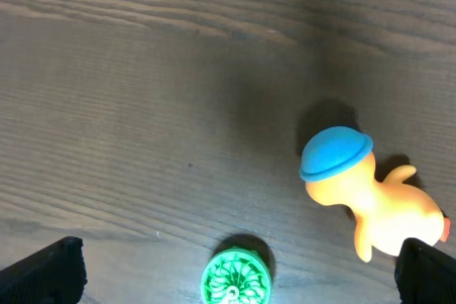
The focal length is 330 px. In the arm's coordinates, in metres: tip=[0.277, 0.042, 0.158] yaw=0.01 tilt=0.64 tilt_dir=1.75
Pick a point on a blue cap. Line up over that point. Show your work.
Blue cap: pixel (337, 148)
Where the gripper would land: (259, 218)
Offset right in the image ≈ 0.053 m
Offset up in the image ≈ 0.047 m
Image right, in the arm's axes = (cos(yaw), sin(yaw)) = (cos(0.01), sin(0.01)) = (1.000, 0.010)
Image up, in the arm's axes = (-sin(yaw), cos(yaw)) = (-0.010, 1.000)
Move = offset right × image right + offset up × image up = 0.053 × (1.000, 0.010) + 0.047 × (-0.010, 1.000) = (0.053, 0.048) m
Target = tip + move = (0.277, 0.042) + (0.053, 0.048) = (0.330, 0.090) m
Length of the move = √(0.053² + 0.048²) = 0.072 m
Lined up already (within 0.02 m)? 0.072 ≥ 0.02, so no
